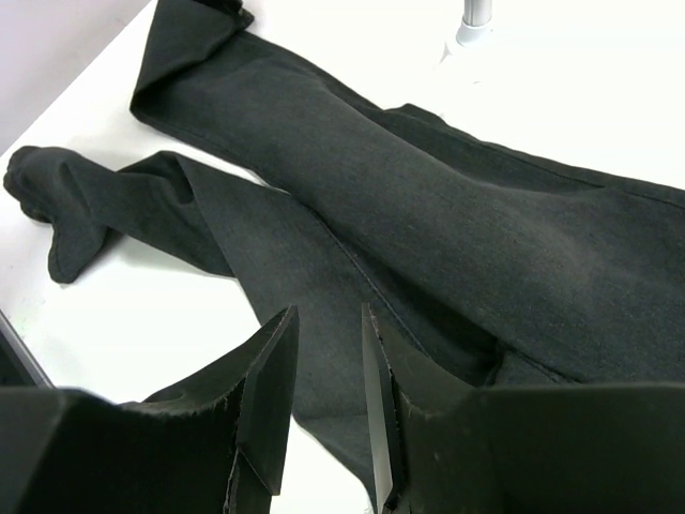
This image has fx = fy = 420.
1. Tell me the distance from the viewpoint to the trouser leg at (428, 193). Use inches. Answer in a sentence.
It's 11.1 inches away.
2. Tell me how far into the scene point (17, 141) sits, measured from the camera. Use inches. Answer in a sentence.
Its depth is about 22.5 inches.
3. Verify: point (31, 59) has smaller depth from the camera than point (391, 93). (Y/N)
N
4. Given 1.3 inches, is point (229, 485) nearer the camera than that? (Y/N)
N
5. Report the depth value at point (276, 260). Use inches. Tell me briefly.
Depth: 13.6 inches.
